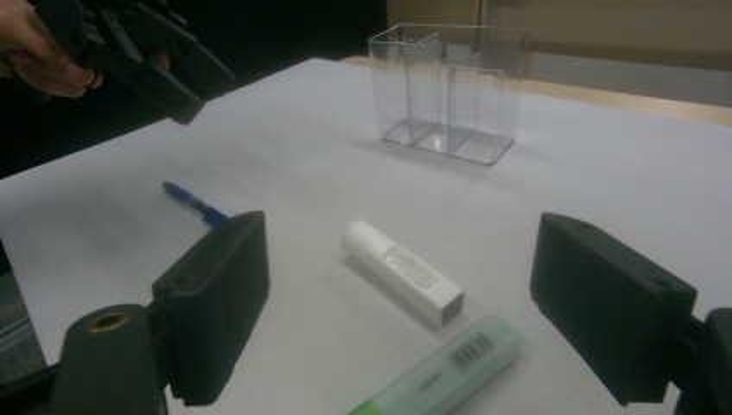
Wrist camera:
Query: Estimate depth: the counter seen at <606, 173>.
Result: The counter seen at <606, 173> sits about 30.7 cm away.
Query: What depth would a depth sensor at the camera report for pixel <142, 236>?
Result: Pixel <142, 236> sits about 31.5 cm away.
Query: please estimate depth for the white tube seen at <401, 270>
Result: Around 22.2 cm.
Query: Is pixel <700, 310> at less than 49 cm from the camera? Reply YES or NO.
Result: YES
